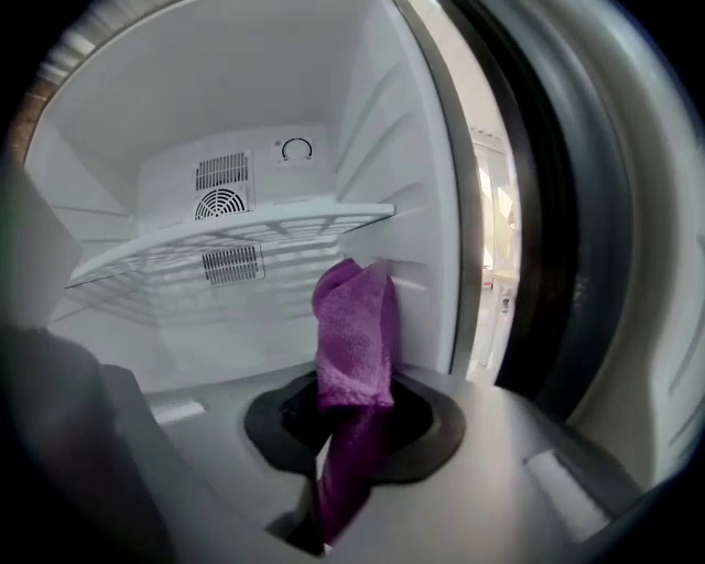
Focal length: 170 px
Query: how far away is the purple cloth at [355, 332] from the camera in this shot
Result: Approx. 8.3 cm
Query: I'd like the distance from the camera to point [302, 158].
Result: Approx. 19.5 cm
Query: Point [224, 357] — depth?
Result: Approx. 22.9 cm
Query: Please verify whether the lens is less than 3 cm from point [344, 396]. (yes/no)
Result: No
Query: How much farther into the scene does point [223, 353] lie than point [405, 378]?
Result: Approx. 15.3 cm
Query: Of point [441, 249] and point [264, 190], is the latter farther from the camera? (yes/no)
Result: Yes
Query: Could you work out the distance between point [441, 249] and the purple cloth at [355, 332]?
Result: Approx. 5.6 cm
